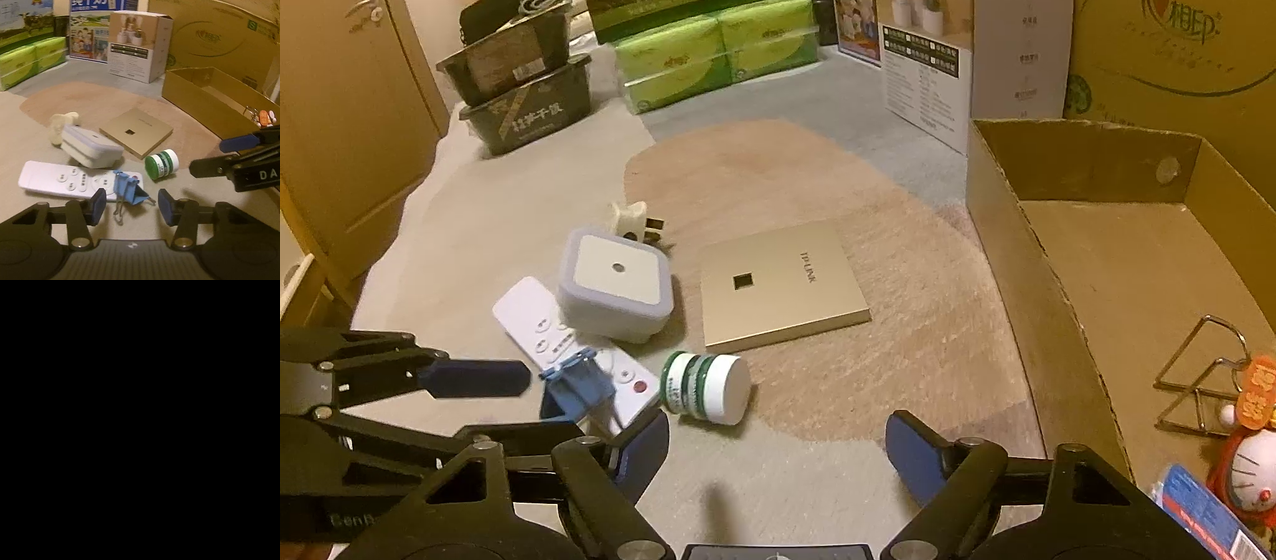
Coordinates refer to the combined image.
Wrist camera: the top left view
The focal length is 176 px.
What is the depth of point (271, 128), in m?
0.163
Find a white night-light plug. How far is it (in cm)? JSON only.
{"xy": [92, 150], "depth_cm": 17.4}
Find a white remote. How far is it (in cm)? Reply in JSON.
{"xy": [61, 180], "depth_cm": 18.1}
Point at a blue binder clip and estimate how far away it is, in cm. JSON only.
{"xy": [130, 188], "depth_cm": 15.0}
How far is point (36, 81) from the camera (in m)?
0.406
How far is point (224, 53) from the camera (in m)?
0.398
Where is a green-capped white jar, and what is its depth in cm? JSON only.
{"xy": [162, 164], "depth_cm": 20.2}
